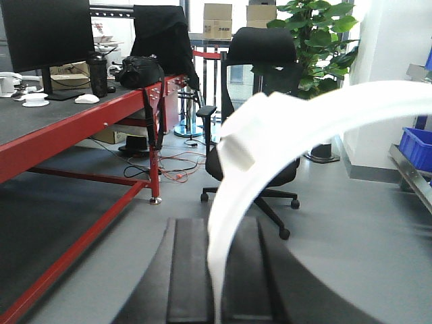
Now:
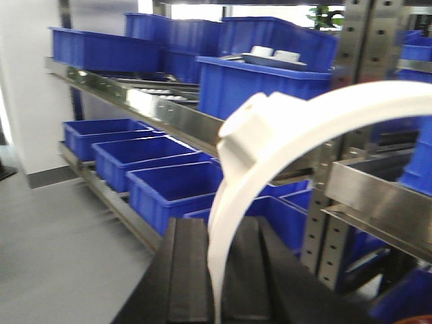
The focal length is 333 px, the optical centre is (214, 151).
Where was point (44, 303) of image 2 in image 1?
[121, 262]
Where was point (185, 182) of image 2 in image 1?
hidden
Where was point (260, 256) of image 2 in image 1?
on the gripper
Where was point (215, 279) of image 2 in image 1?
moved
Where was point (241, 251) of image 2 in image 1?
on the gripper
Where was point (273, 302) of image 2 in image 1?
on the gripper
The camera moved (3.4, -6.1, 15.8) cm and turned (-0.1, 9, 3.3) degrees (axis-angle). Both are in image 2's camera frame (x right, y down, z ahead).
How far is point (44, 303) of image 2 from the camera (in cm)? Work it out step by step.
In image 1: (121, 262)
Lens distortion: small
Corrected for the turn = (121, 262) rotated by (0.1, -9, -3.3) degrees = (69, 275)
Disparity in y = 275 − 303 = -28 px
Pixels from centre = 275 − 151 = 124 px
Depth = (focal length × move down − pixels from centre × move ahead) / disparity = (333 × (-6.1) − 124 × 15.8) / (-28) = (-2031.3 − 1959.2) / (-28) = -3990.5 / (-28) = 142.5 cm
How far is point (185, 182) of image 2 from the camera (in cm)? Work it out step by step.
In image 1: hidden, so can't triangulate
Estimated depth ≈ 168.5 cm
